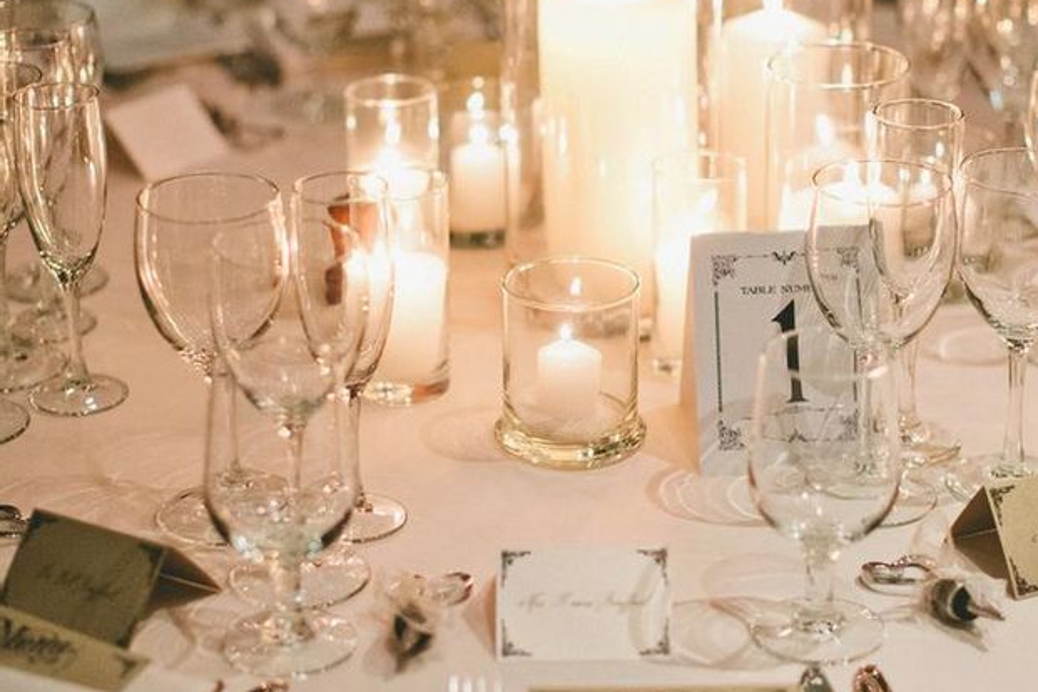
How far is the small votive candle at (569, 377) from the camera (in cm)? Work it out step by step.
Endpoints: (569, 258), (569, 469)
Actual span ~ 16.8 cm
Span in the image = 469 - 258 = 211 px
Focal length ~ 2020 px
Depth = focal length * actual span / span in the image = 2020 * 16.8 / 211 = 160.8 cm
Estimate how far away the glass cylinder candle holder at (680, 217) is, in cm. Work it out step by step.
Endpoints: (681, 152), (680, 366)
Actual span ~ 18.8 cm
Span in the image = sqrt((681 - 680)**2 + (366 - 152)**2) = 214 px
Depth = focal length * actual span / span in the image = 2020 * 18.8 / 214 = 177.5 cm
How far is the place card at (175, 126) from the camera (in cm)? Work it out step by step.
Endpoints: (124, 154), (208, 113)
Actual span ~ 10.1 cm
Span in the image = sqrt((208 - 124)**2 + (154 - 113)**2) = 93 px
Depth = focal length * actual span / span in the image = 2020 * 10.1 / 93 = 219.4 cm
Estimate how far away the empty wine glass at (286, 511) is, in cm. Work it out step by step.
Endpoints: (278, 343), (282, 678)
Actual span ~ 21.9 cm
Span in the image = sqrt((282 - 278)**2 + (678 - 343)**2) = 335 px
Depth = focal length * actual span / span in the image = 2020 * 21.9 / 335 = 132.1 cm
